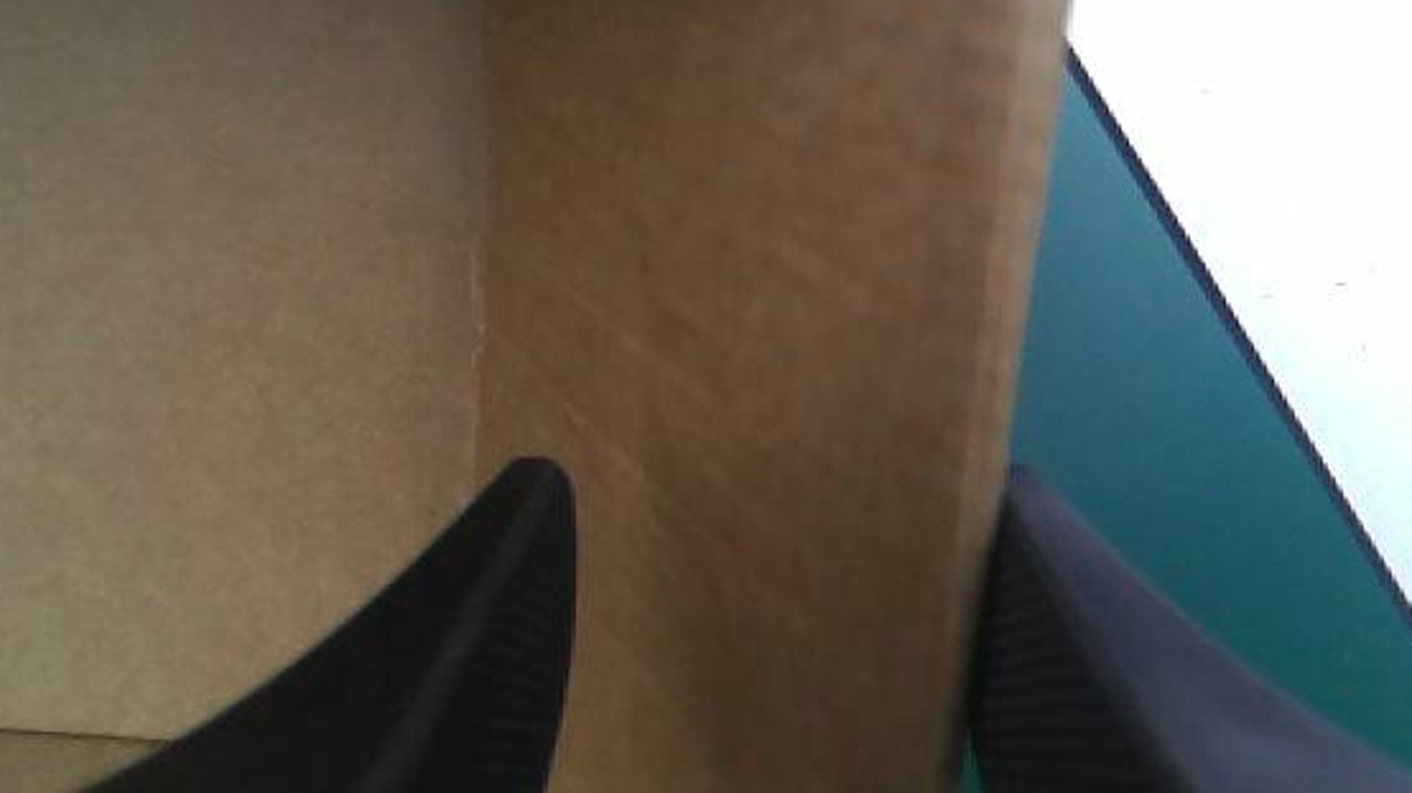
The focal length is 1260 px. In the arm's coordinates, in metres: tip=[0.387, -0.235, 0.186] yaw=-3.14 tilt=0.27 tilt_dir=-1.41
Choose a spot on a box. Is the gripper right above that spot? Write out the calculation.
Box: pixel (442, 103)
Spot straight below the gripper: (768, 541)
Offset right in the image ≈ -0.053 m
Offset up in the image ≈ 0.042 m
Image right, in the arm's axes = (cos(yaw), sin(yaw)) = (cos(-3.14), sin(-3.14)) = (-1.000, -0.002)
Image up, in the arm's axes = (-sin(yaw), cos(yaw)) = (0.002, -1.000)
Move = offset right × image right + offset up × image up = -0.053 × (-1.000, -0.002) + 0.042 × (0.002, -1.000) = (0.053, -0.042) m
Target = tip + move = (0.387, -0.235) + (0.053, -0.042) = (0.440, -0.277) m
Length of the move = √(0.053² + (-0.042)²) = 0.068 m
Lined up (within 0.02 m)? 0.068 ≥ 0.02, so no
